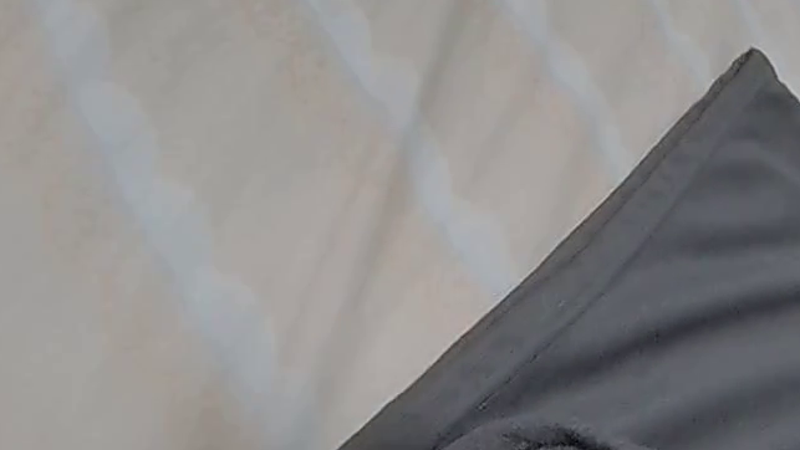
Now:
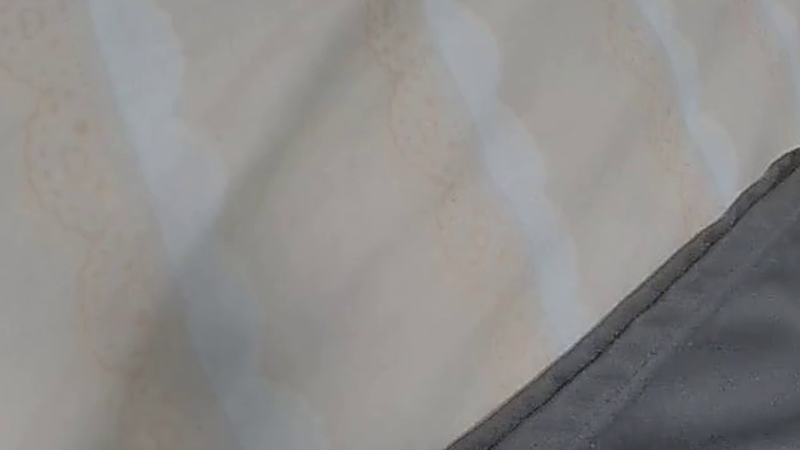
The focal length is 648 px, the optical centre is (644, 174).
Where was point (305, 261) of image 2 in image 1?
[465, 128]
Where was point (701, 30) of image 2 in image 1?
out of view
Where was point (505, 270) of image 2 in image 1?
[577, 130]
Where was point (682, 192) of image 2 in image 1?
[674, 80]
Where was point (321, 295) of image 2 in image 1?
[478, 147]
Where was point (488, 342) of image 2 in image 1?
[576, 172]
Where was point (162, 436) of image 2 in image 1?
[405, 232]
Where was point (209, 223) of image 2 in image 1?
[408, 109]
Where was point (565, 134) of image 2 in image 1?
[594, 48]
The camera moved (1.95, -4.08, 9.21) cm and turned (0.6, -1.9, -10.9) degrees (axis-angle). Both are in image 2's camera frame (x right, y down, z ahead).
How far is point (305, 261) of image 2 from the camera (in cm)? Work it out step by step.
In image 1: (465, 128)
Lens distortion: too large to triangulate
Depth by eye ~ 12.1 cm
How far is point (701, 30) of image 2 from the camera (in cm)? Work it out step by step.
In image 1: out of view, so can't triangulate
Depth by eye ~ 22.9 cm
